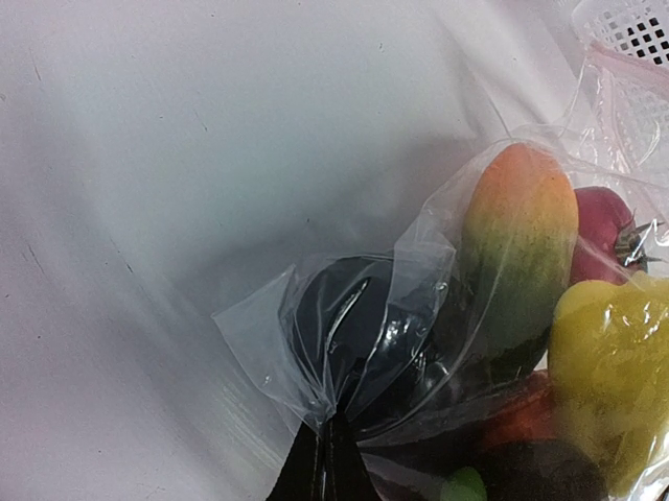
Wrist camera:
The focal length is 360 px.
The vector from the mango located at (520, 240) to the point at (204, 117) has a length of 0.147 m.
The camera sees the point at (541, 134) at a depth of 0.217 m.
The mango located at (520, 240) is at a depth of 0.135 m.
